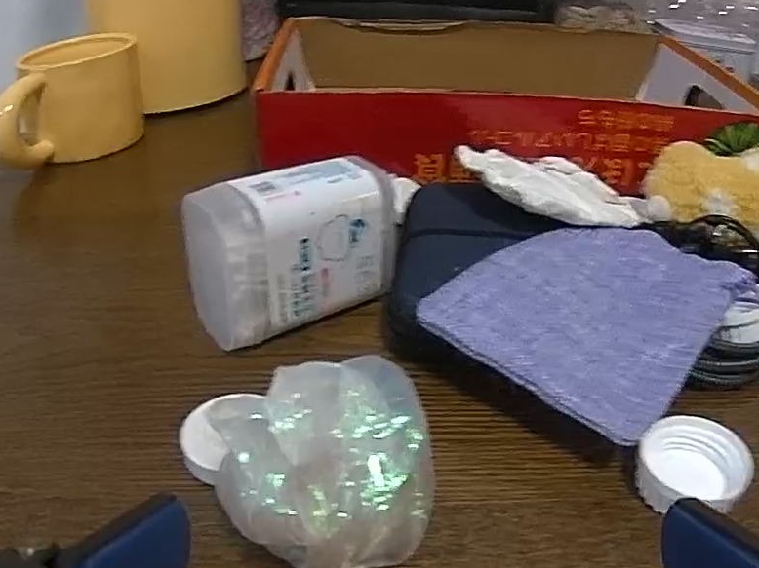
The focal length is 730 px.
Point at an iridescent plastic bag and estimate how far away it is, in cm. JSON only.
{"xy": [326, 474], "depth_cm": 18.5}
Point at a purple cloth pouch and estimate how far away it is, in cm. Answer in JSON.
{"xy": [602, 321], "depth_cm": 29.2}
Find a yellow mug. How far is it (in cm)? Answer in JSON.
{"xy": [82, 93], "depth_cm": 45.1}
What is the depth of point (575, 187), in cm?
37.4
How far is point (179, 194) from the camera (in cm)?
43.4
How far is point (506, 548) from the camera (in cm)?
22.5
